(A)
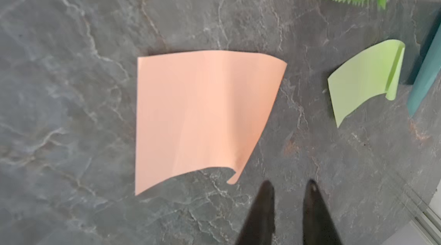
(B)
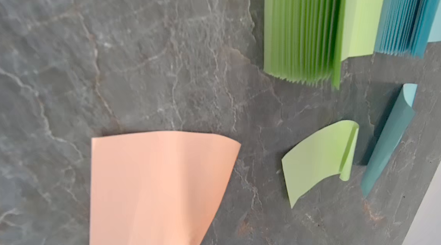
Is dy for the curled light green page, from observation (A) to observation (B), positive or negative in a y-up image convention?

Negative.

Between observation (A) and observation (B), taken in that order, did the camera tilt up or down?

Up.

